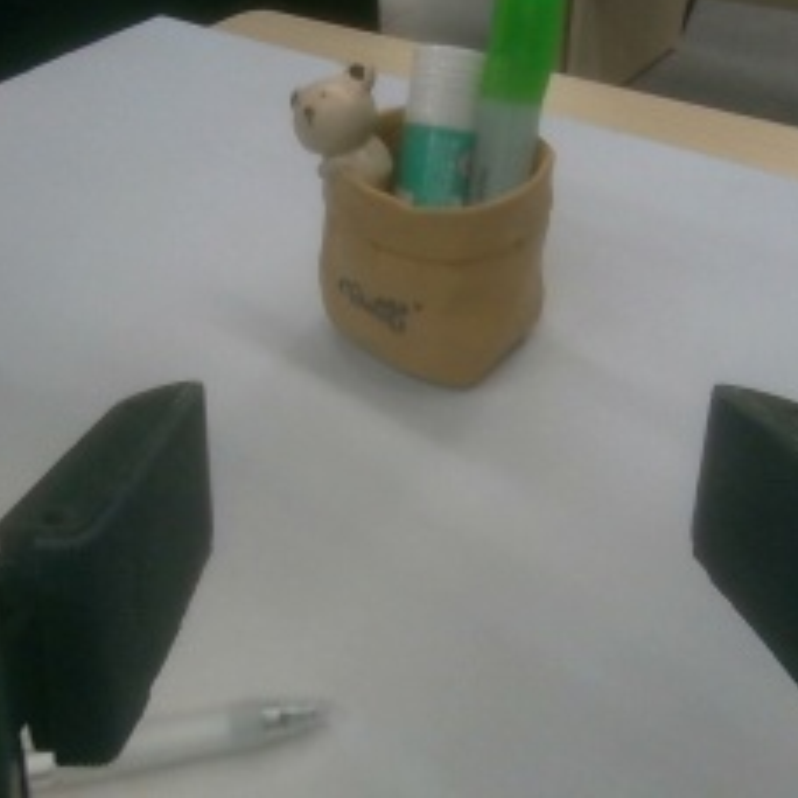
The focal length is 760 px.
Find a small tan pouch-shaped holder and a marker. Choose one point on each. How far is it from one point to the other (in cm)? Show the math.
Small tan pouch-shaped holder: pixel (428, 271), depth ≈ 24.8 cm
Marker: pixel (526, 33), depth ≈ 23.6 cm
Offset in the image plane ≈ 7.8 cm
Depth offset = 24.8 − 23.6 = 1.2 cm
Total distance = √(offset in the image plane² + depth offset²) = √(7.8² + 1.2²) = 7.9 cm
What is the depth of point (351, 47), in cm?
58.1
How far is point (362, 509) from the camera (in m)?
0.247
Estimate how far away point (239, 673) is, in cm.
21.0
